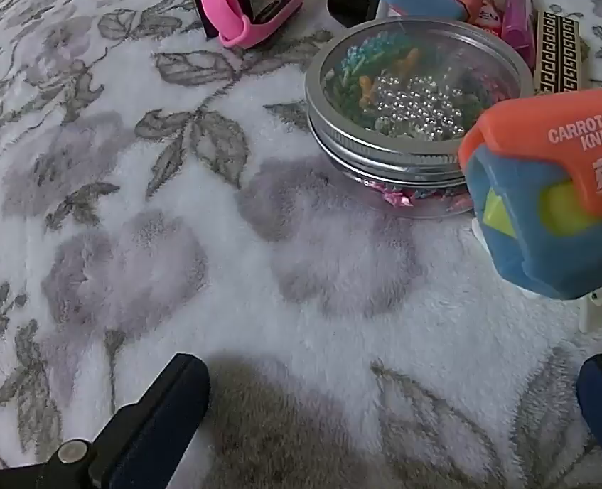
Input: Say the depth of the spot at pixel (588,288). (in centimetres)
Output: 7.9
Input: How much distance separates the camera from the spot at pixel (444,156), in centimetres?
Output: 10.4
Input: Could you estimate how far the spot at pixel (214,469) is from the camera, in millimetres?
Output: 103
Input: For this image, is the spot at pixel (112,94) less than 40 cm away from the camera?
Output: Yes
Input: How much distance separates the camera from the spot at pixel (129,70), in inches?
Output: 8.0
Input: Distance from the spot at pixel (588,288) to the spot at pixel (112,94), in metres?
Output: 0.212
